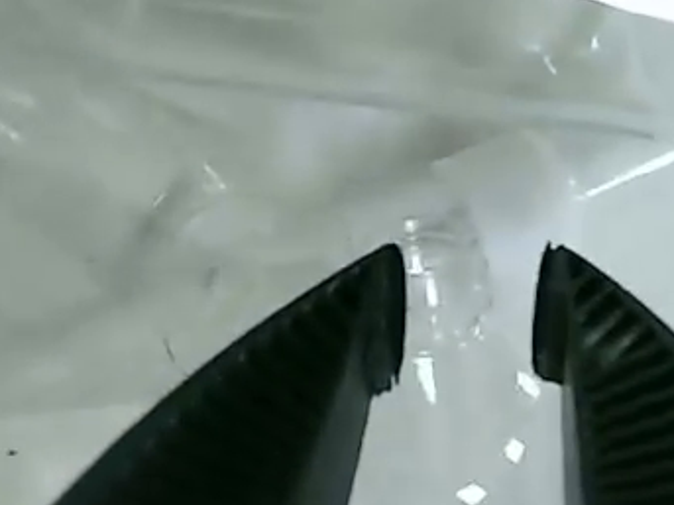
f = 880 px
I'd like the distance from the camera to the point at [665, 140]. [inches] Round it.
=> about 6 in
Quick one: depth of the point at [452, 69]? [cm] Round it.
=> about 15 cm
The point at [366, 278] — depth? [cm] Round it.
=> about 13 cm
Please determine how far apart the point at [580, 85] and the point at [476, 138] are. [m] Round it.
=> about 0.02 m
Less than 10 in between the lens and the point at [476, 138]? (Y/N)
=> Y
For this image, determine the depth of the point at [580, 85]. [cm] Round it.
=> about 15 cm
